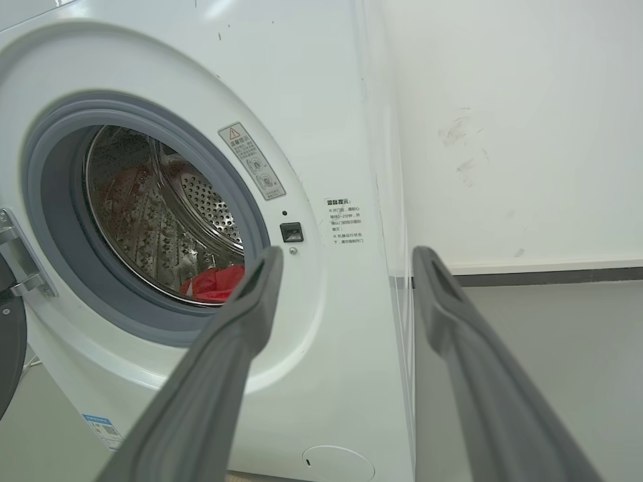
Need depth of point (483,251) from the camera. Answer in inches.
35.3
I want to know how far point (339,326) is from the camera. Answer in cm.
37.0
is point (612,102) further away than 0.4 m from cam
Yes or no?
Yes
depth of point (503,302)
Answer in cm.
87.8
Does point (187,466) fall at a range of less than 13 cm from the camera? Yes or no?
Yes
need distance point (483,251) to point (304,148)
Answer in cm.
77.7
